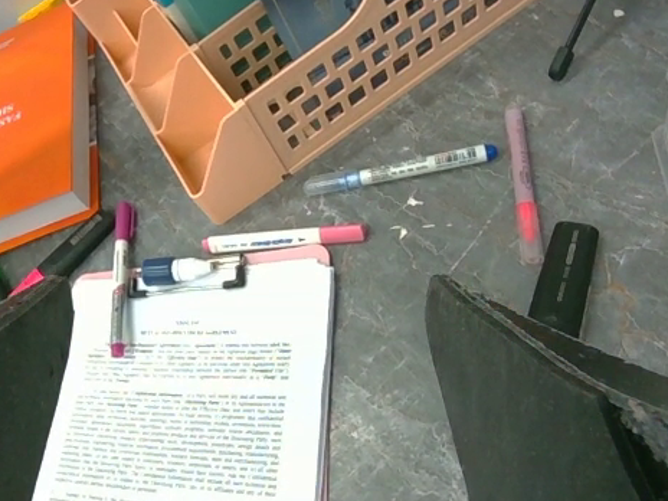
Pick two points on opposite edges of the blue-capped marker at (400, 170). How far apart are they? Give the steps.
Physical size ≈ 13.6 cm
Endpoints: (304, 189), (497, 152)
Apparent size = √((497 - 304)² + (189 - 152)²) = 197 px
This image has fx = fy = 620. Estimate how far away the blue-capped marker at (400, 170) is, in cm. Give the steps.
Distance = focal length × physical size / apparent size = 620 × 13.6 / 197 = 42.8 cm
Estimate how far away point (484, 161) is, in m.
0.424
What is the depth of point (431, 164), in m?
0.428
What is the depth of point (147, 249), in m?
0.500
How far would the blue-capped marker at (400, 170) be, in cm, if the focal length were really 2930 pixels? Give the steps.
Distance = focal length × physical size / apparent size = 2930 × 13.6 / 197 = 202.3 cm
